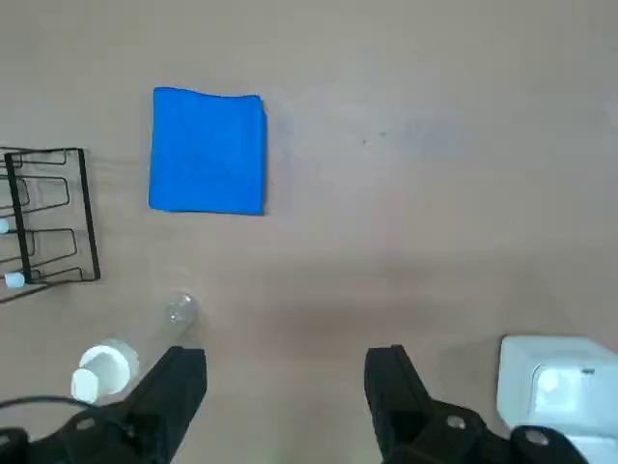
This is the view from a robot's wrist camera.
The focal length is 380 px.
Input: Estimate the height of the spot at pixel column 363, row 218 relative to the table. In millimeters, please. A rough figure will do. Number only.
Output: 0
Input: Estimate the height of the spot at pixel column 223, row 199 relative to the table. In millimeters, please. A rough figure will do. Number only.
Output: 35
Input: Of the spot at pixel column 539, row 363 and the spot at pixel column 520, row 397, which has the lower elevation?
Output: spot at pixel column 520, row 397
